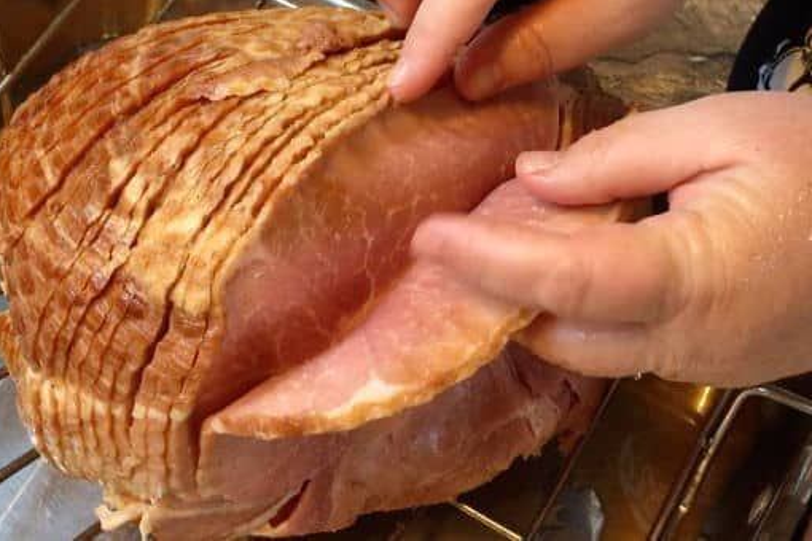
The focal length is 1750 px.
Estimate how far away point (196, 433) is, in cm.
52.1
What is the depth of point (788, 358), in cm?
50.9
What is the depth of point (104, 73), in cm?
54.7
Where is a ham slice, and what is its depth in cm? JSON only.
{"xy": [403, 342], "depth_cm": 50.6}
